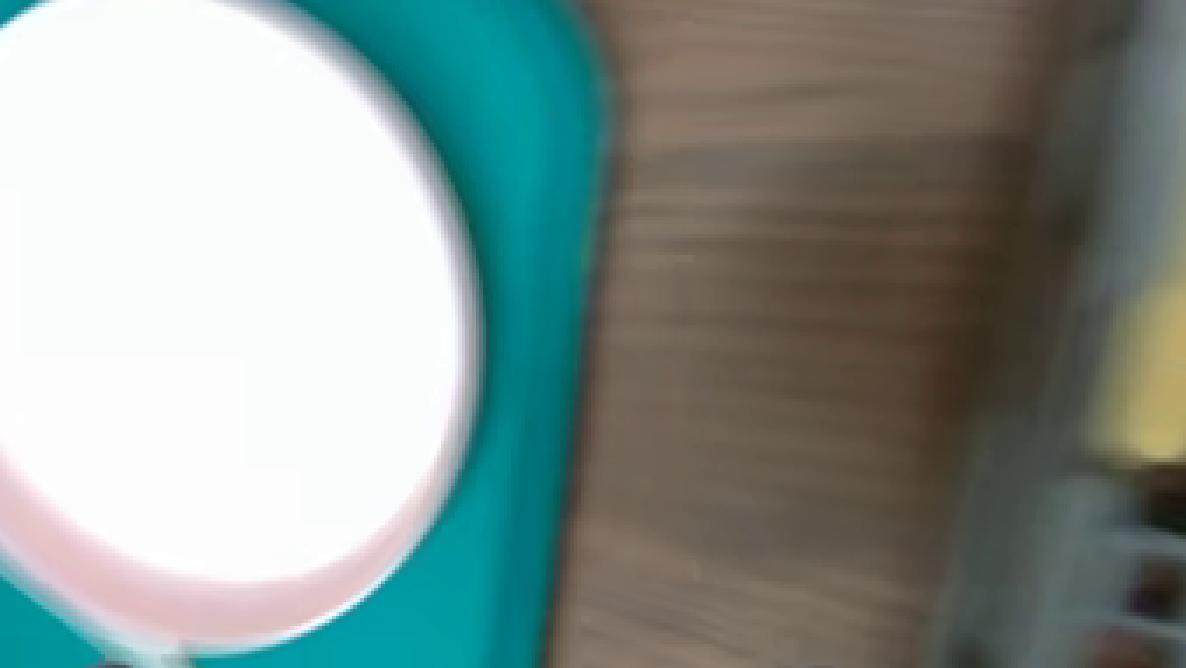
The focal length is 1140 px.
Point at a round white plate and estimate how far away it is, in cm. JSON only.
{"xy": [183, 278], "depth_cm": 32.4}
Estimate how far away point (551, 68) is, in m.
0.273
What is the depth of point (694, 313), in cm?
28.3
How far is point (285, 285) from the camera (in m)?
0.312
